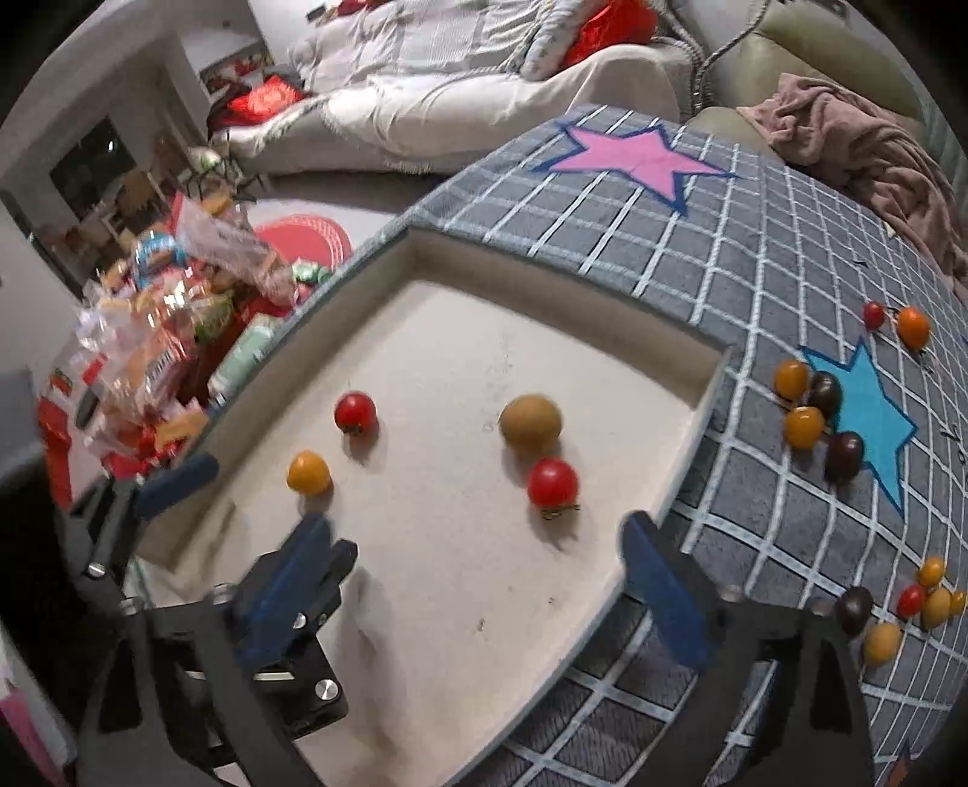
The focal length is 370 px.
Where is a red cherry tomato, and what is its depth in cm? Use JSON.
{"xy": [354, 413], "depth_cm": 17.3}
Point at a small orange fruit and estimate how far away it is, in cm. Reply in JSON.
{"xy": [307, 476], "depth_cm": 16.4}
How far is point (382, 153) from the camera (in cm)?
111.2
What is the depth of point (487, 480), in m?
0.165
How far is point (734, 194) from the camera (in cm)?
24.9
